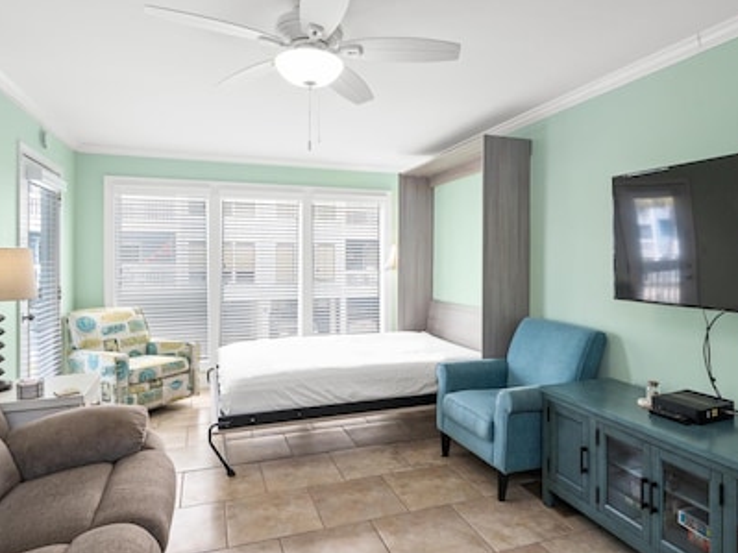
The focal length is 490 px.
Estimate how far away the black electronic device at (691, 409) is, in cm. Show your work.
Edge pixels: (650, 400), (734, 415)
Real size: about 39.7 cm
Apparent size = sqrt((734 - 650)^2 + (415 - 400)^2) = 85 px
Depth = focal length * real size / apparent size = 490 * 39.7 / 85 = 228.9 cm
